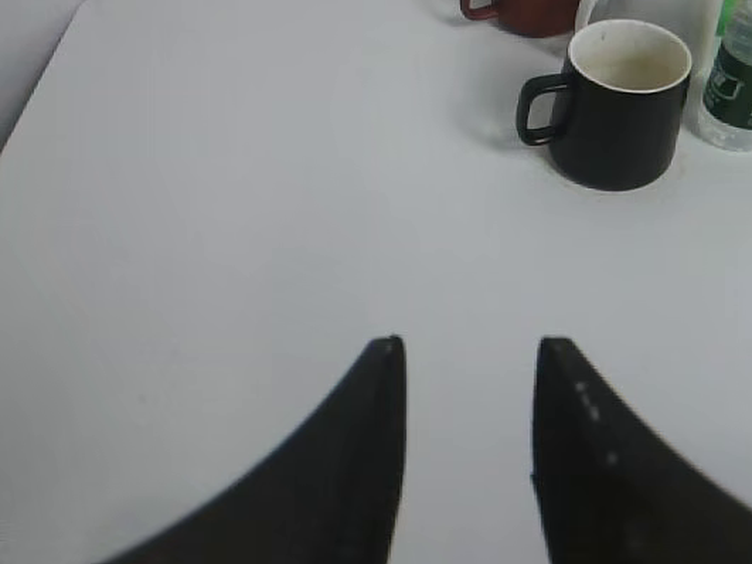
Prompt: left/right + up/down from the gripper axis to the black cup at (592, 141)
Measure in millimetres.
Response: Right: 87 millimetres, down: 52 millimetres.

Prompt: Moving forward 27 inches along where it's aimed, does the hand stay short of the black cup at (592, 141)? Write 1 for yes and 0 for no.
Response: 0

